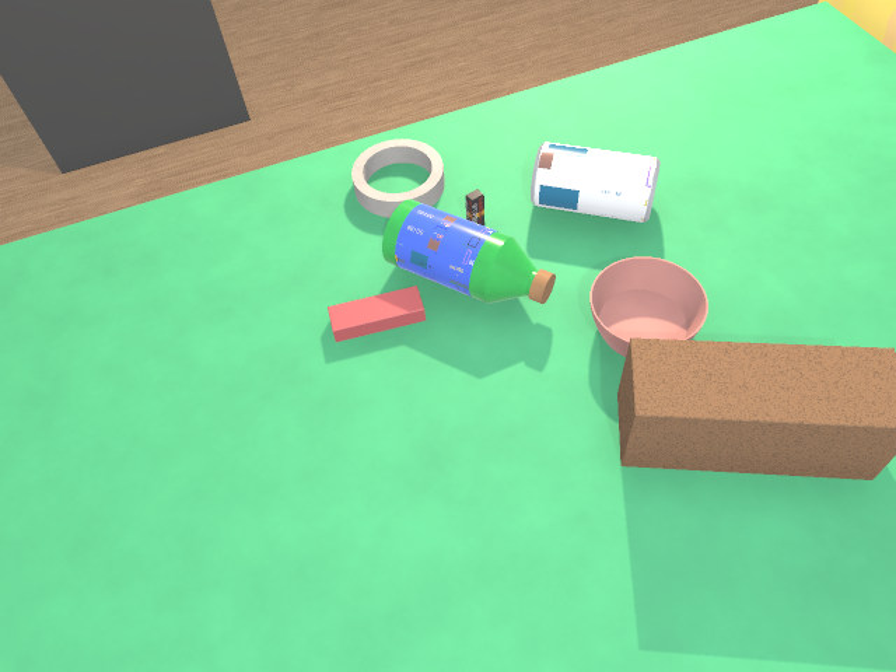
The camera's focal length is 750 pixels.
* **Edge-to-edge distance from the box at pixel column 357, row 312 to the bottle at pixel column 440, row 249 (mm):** 11mm
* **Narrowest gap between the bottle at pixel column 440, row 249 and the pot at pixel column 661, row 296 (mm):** 36mm
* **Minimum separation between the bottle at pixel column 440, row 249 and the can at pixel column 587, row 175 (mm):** 72mm
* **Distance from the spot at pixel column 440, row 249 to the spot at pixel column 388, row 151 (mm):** 203mm
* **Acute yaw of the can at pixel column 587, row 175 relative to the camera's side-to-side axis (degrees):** 16 degrees
